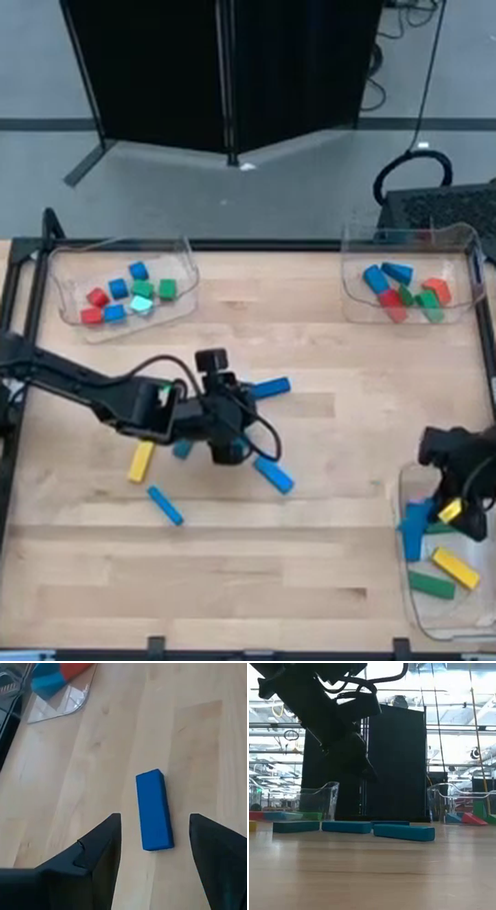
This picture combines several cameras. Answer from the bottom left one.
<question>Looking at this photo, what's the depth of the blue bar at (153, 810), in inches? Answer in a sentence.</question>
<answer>From the lens, the blue bar at (153, 810) is about 7.7 inches away.</answer>
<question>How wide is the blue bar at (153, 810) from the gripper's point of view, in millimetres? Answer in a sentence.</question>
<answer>The true width of the blue bar at (153, 810) is 26 millimetres.</answer>
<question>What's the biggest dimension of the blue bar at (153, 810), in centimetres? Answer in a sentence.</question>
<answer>The overall length of the blue bar at (153, 810) works out to 7.3 centimetres.</answer>
